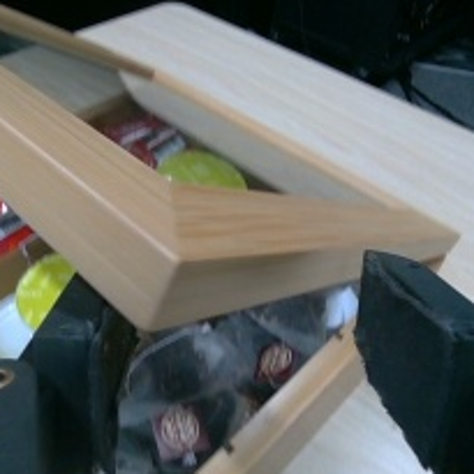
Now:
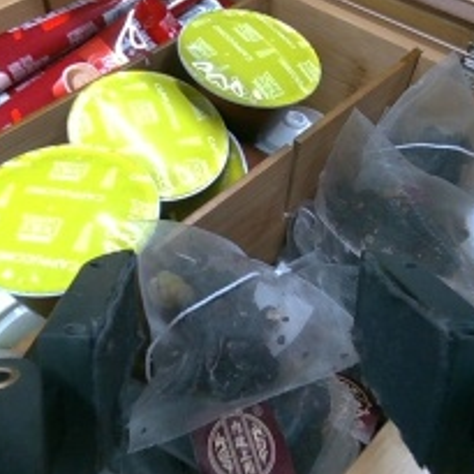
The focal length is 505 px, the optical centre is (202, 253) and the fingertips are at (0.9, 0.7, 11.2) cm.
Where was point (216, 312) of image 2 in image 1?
[169, 353]
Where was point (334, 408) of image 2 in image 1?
[235, 409]
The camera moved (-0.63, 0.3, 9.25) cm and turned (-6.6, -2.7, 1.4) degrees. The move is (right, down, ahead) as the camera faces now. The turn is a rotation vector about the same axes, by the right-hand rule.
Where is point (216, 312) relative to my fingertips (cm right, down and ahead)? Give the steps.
Same point in image 1: (169, 353)
Lens distortion: small
Without the rotation = (169, 353) rotated by (6.6, 2.7, -1.4) degrees = (195, 294)
Parallax in x = 195 - 216 = -21 px
Pixels from centre = 195 - 202 = -7 px
Depth = (focal length × move right - pixels from centre × move ahead) / parallax = (505 × (-0.63) - (-7) × 9.25) / (-21) = (-318.15 - (-64.75)) / (-21) = -253.4 / (-21) = 12.1 cm
Right of the camera = (x - centre x) × depth / focal length = (216 - 202) × 12.1 / 505 = 0.3 cm
Down from the camera = (y - centre y) × depth / focal length = (312 - 253) × 12.1 / 505 = 1.4 cm
Offset = (right, down, depth) - fingertips = (0.3, 1.4, 12.1) - (0.9, 0.7, 11.2) = (-0.6, 0.7, 0.9) cm
Between the fingers? maybe
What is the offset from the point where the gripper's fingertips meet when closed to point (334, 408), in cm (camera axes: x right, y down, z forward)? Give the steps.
Same point in image 1: (235, 409)
Lens distortion: small
Without the rotation = (235, 409) rotated by (6.6, 2.7, -1.4) degrees = (261, 347)
Parallax in x = 261 - 334 = -73 px
Pixels from centre = 261 - 202 = 59 px
Depth = (focal length × move right - pixels from centre × move ahead) / parallax = (505 × (-0.63) - 59 × 9.25) / (-73) = (-318.15 - 545.75) / (-73) = -863.9 / (-73) = 11.8 cm
Right of the camera = (x - centre x) × depth / focal length = (334 - 202) × 11.8 / 505 = 3.1 cm
Down from the camera = (y - centre y) × depth / focal length = (408 - 253) × 11.8 / 505 = 3.6 cm
Offset = (right, down, depth) - fingertips = (3.1, 3.6, 11.8) - (0.9, 0.7, 11.2) = (2.2, 2.9, 0.6) cm
Between the fingers? no
